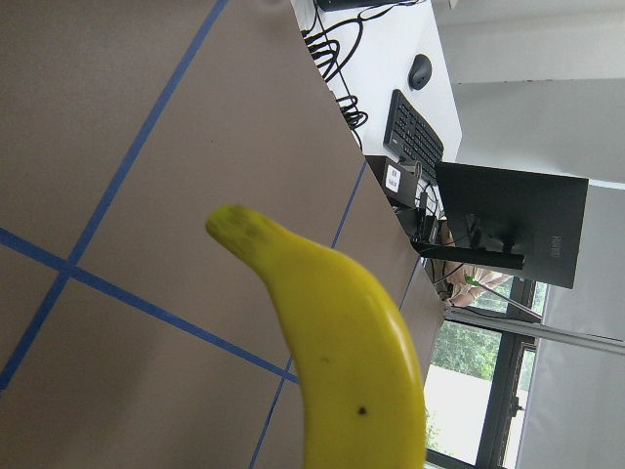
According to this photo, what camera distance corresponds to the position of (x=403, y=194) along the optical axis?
1111 mm

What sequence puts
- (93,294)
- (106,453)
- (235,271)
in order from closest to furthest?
(93,294) → (106,453) → (235,271)

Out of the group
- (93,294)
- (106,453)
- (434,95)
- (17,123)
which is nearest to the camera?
(17,123)

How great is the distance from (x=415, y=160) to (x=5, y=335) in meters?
1.081

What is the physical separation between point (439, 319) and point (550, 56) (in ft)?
4.862

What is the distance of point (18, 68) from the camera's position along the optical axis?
1.060 ft

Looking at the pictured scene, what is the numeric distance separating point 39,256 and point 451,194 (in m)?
0.959

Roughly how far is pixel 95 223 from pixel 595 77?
2.270 metres

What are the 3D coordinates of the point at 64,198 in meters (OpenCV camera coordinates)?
(-0.199, -0.030, 0.365)

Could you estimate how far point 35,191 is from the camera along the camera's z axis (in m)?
0.345

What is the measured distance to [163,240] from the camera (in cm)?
45.5

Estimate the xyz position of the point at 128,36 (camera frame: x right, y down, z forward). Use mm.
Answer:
(-160, -173, 393)

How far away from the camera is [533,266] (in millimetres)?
1250

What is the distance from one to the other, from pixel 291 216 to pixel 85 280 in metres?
0.310

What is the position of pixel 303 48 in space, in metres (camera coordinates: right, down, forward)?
(-0.013, -0.253, 0.610)

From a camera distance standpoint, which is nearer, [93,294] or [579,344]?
[93,294]

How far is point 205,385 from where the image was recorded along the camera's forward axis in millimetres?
538

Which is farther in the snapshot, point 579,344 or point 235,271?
point 579,344

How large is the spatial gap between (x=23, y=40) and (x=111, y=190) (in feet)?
0.423

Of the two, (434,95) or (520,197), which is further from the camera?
(434,95)

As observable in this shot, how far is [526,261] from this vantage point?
124.3cm

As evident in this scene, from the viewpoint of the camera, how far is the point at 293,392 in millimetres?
713

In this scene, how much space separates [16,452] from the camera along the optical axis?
1.173ft
